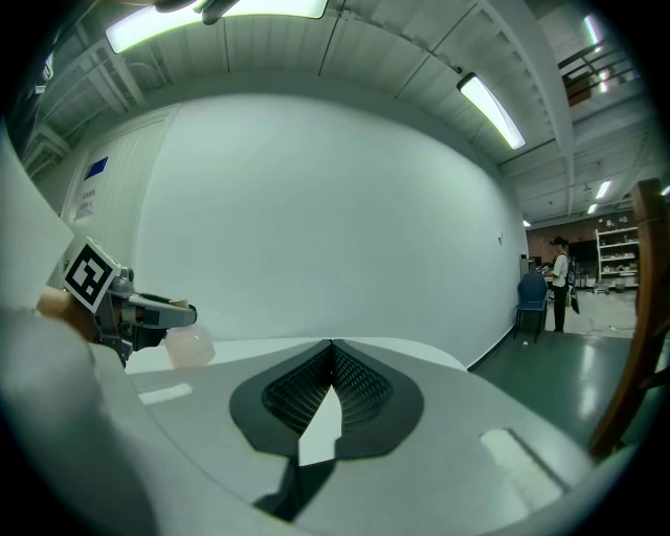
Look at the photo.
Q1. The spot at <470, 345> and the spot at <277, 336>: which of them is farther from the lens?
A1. The spot at <470, 345>.

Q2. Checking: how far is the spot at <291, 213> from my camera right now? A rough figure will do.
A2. Approx. 67 centimeters.

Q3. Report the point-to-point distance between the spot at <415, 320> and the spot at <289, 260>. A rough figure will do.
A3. Approx. 75 centimeters.

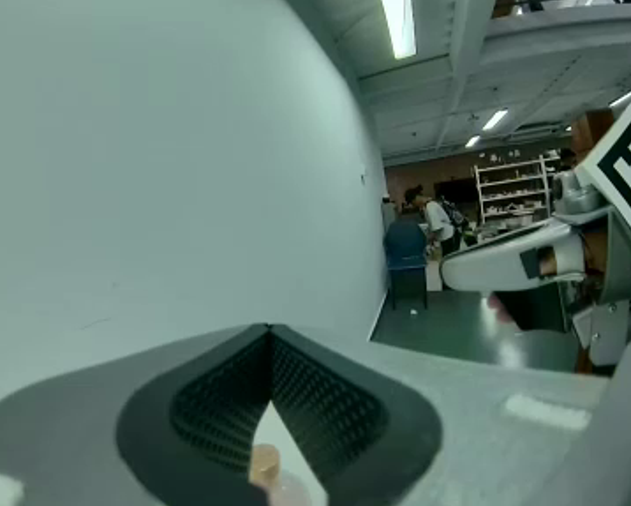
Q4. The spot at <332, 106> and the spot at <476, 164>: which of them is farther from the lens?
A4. The spot at <476, 164>.

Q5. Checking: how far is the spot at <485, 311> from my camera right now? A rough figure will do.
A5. Approx. 219 centimeters.

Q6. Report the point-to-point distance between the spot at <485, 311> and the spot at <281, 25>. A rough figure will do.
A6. Approx. 253 centimeters.

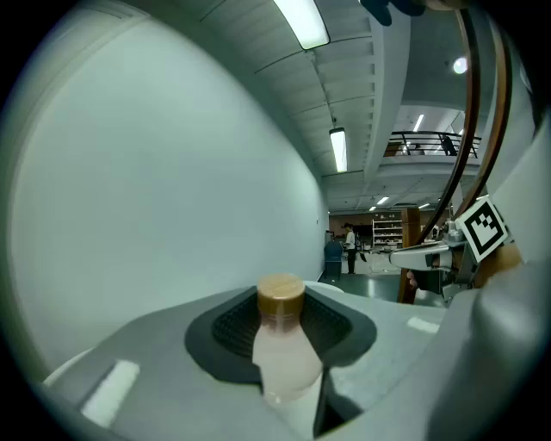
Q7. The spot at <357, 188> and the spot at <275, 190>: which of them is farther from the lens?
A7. The spot at <357, 188>.

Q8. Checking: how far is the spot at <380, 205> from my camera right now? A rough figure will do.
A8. Approx. 467 centimeters.

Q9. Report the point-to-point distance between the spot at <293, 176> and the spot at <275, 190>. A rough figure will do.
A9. Approx. 51 centimeters.

